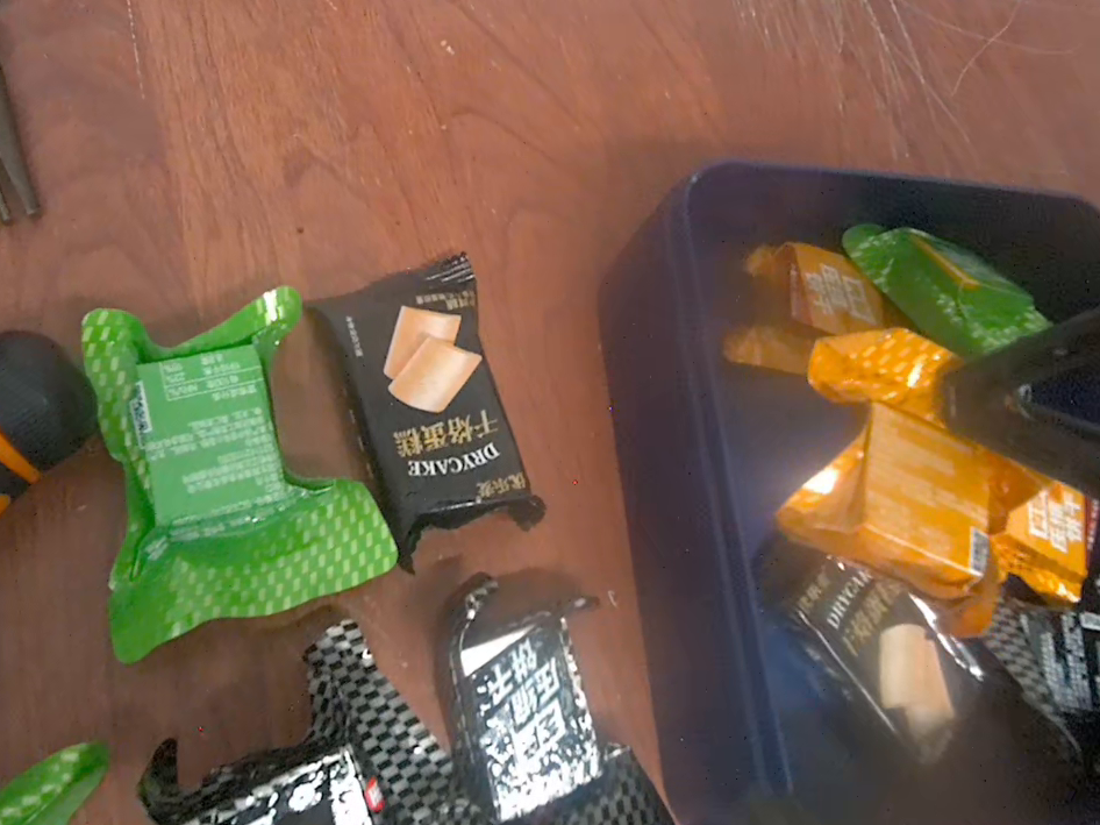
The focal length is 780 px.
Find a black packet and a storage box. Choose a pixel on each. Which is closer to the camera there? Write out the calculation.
Black packet: pixel (443, 457), depth ~ 22.2 cm
Storage box: pixel (925, 811), depth ~ 24.8 cm
Compare the depths: 22.2 < 24.8
Closer: black packet
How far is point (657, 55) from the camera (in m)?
0.323
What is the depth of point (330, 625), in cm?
21.4
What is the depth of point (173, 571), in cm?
19.0
